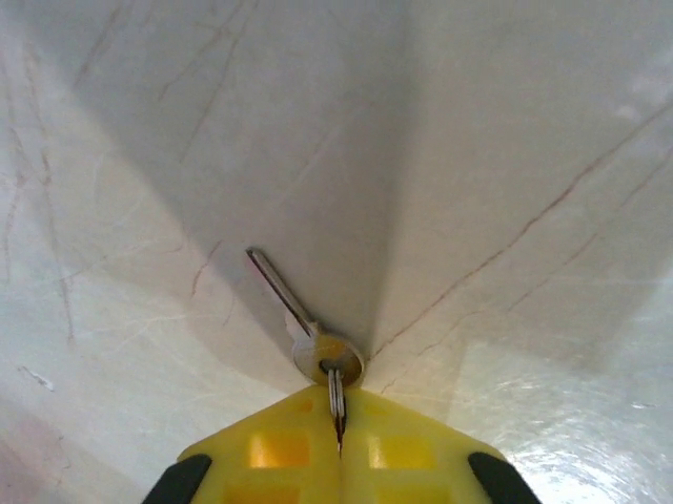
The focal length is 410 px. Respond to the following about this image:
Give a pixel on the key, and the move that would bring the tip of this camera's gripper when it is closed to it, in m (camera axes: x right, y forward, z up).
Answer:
(300, 320), offset (-0.008, -0.012, 0.022)

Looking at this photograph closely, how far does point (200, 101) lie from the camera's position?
61 mm

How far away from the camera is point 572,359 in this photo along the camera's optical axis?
70mm

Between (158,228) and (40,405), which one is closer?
(158,228)

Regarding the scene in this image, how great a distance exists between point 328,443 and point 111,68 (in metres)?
0.068

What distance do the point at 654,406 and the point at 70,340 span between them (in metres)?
0.133

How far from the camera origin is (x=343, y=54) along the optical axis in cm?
5.2

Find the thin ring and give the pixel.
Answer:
[335,391]

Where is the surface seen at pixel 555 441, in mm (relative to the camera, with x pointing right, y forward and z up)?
(45, 82, -38)

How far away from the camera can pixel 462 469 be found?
0.196 feet

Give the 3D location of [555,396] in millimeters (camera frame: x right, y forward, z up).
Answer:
(41, 76, -26)

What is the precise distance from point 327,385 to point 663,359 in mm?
60

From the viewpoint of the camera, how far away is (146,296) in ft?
0.300

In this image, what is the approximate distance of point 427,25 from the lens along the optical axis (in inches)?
1.89

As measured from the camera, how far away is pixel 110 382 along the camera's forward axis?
0.119m

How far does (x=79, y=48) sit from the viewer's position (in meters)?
0.062

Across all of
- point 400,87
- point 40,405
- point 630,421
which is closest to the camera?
point 400,87

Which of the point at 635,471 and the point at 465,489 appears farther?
the point at 635,471
